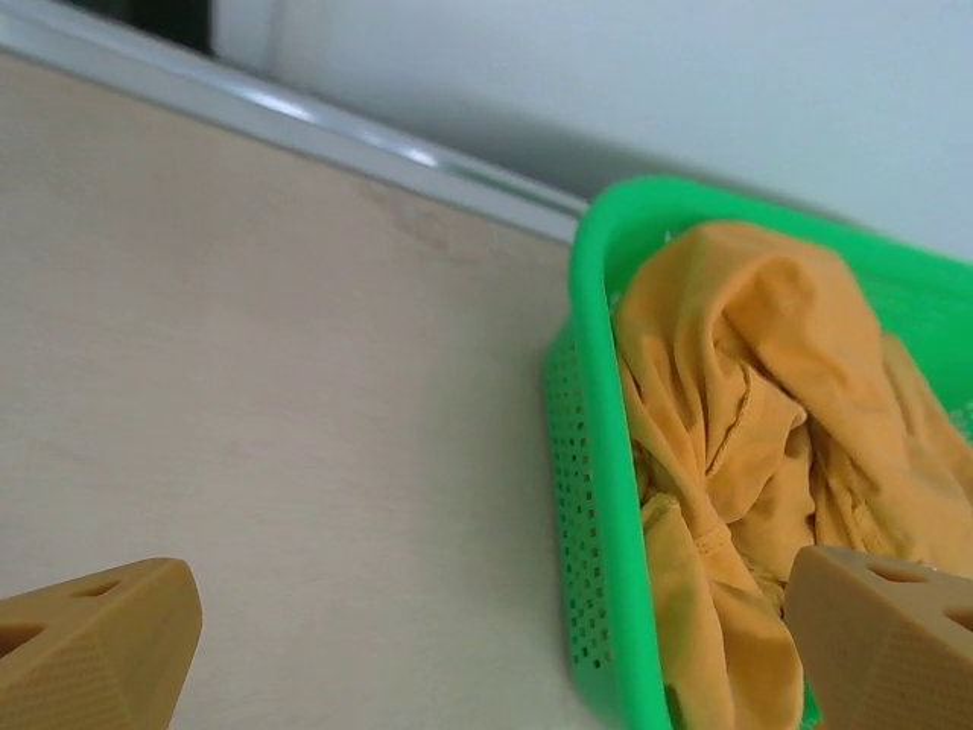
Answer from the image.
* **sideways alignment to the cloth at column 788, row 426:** 12 cm to the right
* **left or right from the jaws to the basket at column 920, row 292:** right
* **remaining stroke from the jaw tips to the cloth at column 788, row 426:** 13 cm
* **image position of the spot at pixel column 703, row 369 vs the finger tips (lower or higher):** higher
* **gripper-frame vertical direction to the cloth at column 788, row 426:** down
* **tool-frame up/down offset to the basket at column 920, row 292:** 4 cm down
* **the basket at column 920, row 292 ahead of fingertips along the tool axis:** 26 cm
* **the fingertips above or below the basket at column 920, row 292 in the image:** below
